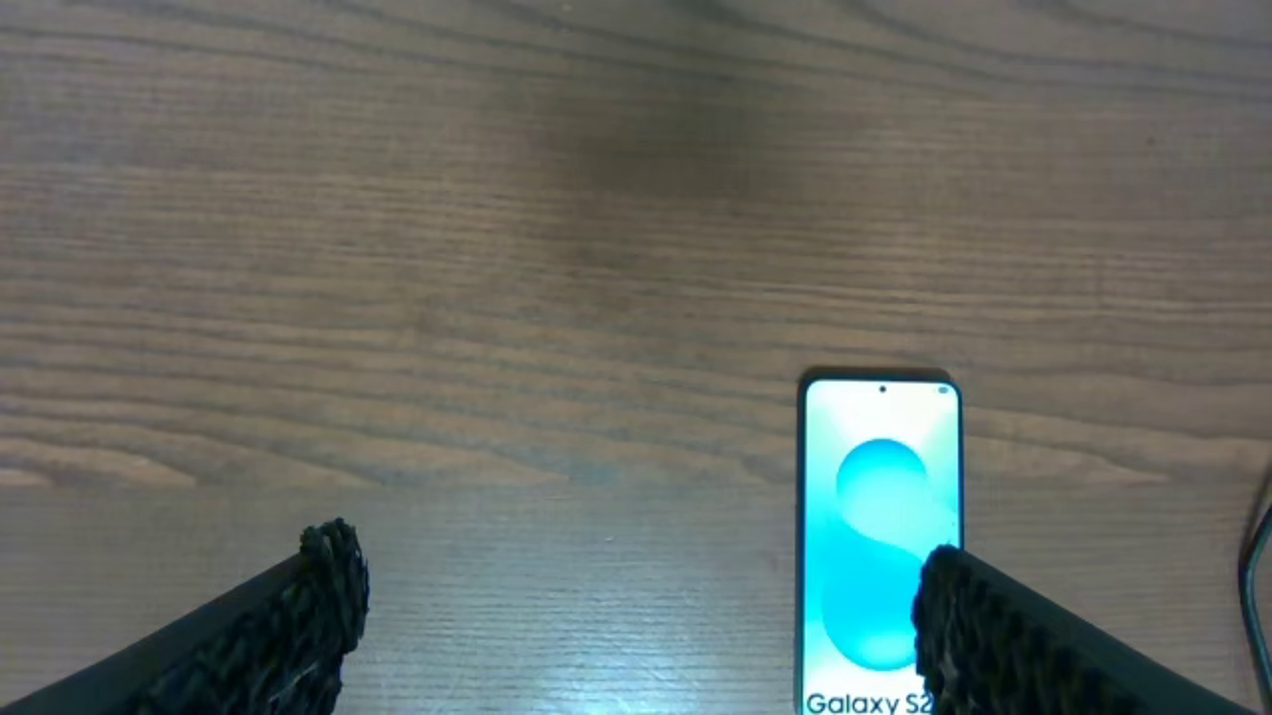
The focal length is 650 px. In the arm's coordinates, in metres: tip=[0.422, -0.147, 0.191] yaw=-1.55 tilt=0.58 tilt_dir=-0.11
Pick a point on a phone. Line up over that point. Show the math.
Phone: pixel (881, 537)
Spot straight below the gripper: (598, 486)
Error right in the picture ≈ 0.126 m
Error up in the picture ≈ -0.021 m
Picture right, in the arm's axes = (cos(yaw), sin(yaw)) = (cos(-1.55), sin(-1.55)) = (0.021, -1.000)
Picture up, in the arm's axes = (-sin(yaw), cos(yaw)) = (1.000, 0.021)
Move = error right × picture right + error up × picture up = 0.126 × (0.021, -1.000) + (-0.021) × (1.000, 0.021) = (-0.018, -0.126) m
New position = tip + move = (0.422, -0.147) + (-0.018, -0.126) = (0.404, -0.273) m
Length of the move = √((-0.018)² + (-0.126)²) = 0.127 m
Lined up already (within 0.02 m)? 0.127 ≥ 0.02, so no
